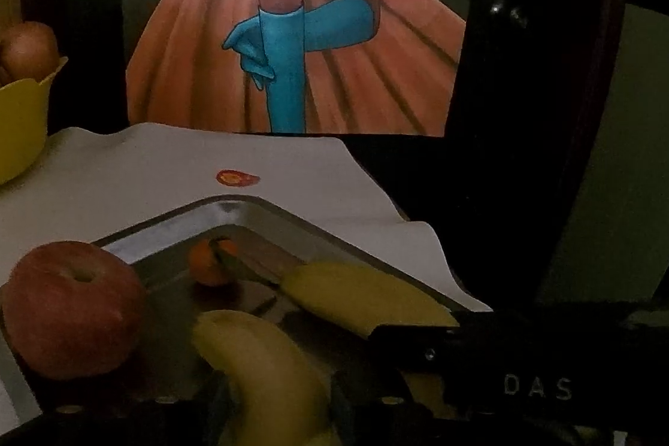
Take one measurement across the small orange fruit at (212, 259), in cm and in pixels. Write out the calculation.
True size ~ 2.6 cm
Edges: (212, 239), (212, 286)
Apparent size = 286 - 239 = 47 px
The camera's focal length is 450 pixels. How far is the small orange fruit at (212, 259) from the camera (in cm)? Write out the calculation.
Depth = focal length * true size / apparent size = 450 * 2.6 / 47 = 24.9 cm
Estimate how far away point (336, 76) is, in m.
0.722
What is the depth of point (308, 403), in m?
0.163
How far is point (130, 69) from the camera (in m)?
0.648
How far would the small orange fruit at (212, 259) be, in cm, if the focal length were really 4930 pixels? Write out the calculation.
Depth = focal length * true size / apparent size = 4930 * 2.6 / 47 = 272.7 cm
